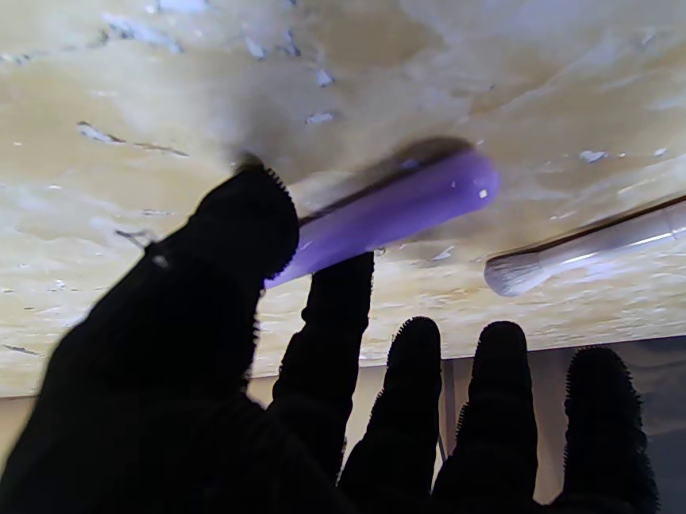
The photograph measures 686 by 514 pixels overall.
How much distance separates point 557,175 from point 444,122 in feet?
0.15

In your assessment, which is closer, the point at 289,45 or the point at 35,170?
the point at 289,45

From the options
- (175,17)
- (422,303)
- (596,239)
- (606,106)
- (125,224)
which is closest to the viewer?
(175,17)

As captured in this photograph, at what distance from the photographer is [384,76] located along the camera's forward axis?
0.08 metres

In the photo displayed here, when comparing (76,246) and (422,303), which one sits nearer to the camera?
(76,246)

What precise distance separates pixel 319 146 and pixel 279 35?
3.2 centimetres

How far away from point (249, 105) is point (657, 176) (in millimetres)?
119

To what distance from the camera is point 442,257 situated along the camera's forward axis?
0.584ft

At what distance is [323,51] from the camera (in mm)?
77

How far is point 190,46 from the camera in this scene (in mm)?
75

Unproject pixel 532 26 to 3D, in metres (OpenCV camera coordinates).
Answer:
(0.033, -0.040, 0.074)

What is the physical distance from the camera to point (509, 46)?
0.08m

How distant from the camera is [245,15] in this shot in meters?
0.07

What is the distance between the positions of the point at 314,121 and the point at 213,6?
1.23 inches

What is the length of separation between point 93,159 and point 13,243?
63 millimetres

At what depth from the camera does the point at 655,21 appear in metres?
0.07

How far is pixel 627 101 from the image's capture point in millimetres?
93

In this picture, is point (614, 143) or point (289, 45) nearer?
point (289, 45)

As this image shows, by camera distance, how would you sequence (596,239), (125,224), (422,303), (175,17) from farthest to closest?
(422,303)
(596,239)
(125,224)
(175,17)

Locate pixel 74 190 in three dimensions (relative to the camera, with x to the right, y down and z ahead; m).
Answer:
(-0.069, -0.017, 0.115)

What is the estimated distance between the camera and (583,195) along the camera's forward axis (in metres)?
0.13

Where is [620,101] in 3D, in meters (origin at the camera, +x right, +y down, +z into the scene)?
(0.062, -0.035, 0.093)
